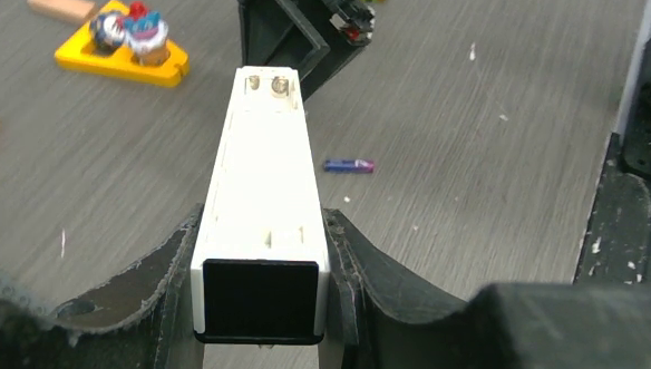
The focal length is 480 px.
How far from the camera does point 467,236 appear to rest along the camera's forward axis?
0.422 metres

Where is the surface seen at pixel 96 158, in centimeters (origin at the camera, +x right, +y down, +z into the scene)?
(-21.0, -2.3, 42.1)

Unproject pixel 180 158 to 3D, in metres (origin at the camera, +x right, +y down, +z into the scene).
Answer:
(-0.134, -0.024, 0.430)

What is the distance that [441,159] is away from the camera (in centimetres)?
45.8

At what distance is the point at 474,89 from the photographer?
19.92 inches

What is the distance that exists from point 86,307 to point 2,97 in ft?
1.579

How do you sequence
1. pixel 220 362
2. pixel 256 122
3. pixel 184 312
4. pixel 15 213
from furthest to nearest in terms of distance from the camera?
pixel 15 213 > pixel 220 362 > pixel 256 122 > pixel 184 312

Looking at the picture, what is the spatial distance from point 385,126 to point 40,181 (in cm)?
32.1

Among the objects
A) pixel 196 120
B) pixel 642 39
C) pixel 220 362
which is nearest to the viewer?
pixel 220 362

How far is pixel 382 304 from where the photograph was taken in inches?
2.88

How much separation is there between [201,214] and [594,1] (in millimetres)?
631

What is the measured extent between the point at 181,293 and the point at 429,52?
48.6cm

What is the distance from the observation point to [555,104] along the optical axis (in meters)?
0.506

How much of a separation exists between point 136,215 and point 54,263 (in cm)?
7.4

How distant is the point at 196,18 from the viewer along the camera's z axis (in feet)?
1.704

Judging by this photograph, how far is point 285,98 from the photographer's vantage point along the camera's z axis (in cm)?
18.3

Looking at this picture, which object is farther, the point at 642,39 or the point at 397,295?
the point at 642,39

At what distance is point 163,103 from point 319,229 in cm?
39.4

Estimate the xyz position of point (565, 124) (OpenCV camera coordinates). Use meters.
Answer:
(0.235, -0.060, 0.494)

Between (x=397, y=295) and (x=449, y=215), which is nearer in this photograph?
(x=397, y=295)

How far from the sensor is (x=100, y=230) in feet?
1.275

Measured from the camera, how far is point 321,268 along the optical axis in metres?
0.100

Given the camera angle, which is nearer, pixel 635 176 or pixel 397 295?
pixel 397 295
